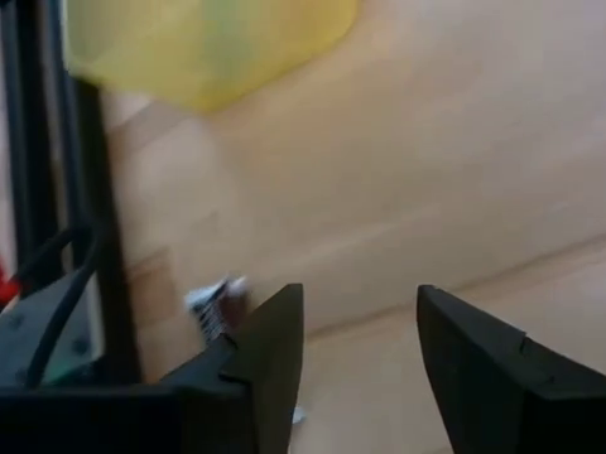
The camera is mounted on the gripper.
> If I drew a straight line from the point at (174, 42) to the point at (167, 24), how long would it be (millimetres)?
10 millimetres
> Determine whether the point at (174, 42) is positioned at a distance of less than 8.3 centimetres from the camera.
nope
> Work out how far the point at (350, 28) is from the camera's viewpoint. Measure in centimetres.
19.6 centimetres
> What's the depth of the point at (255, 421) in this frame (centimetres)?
6.0 centimetres
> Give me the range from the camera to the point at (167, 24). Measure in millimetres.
161 millimetres
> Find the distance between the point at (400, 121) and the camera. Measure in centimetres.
17.7 centimetres
